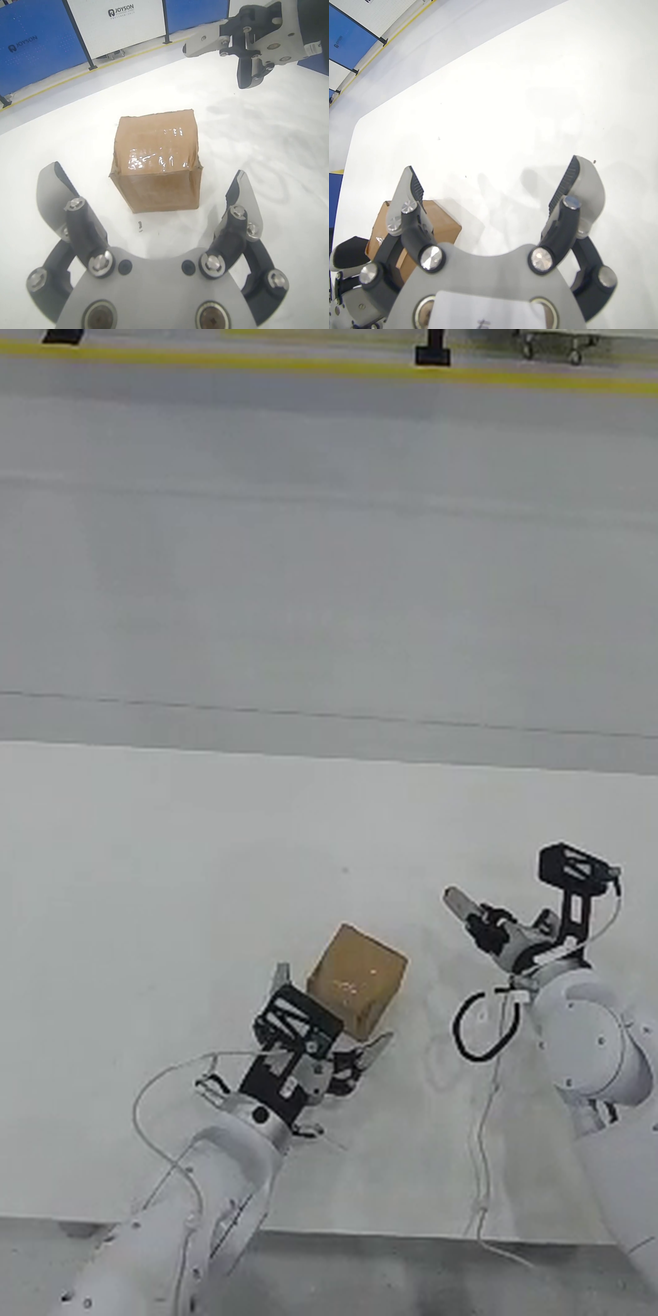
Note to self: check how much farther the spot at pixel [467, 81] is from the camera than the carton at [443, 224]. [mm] By about 77 mm.
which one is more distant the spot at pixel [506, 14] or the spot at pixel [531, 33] The more distant is the spot at pixel [506, 14].
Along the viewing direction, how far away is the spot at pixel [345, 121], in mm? 2914 mm or so.
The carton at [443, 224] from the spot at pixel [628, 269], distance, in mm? Estimated: 202 mm.
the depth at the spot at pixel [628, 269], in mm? 135 mm.
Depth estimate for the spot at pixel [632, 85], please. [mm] 159 mm from the camera.
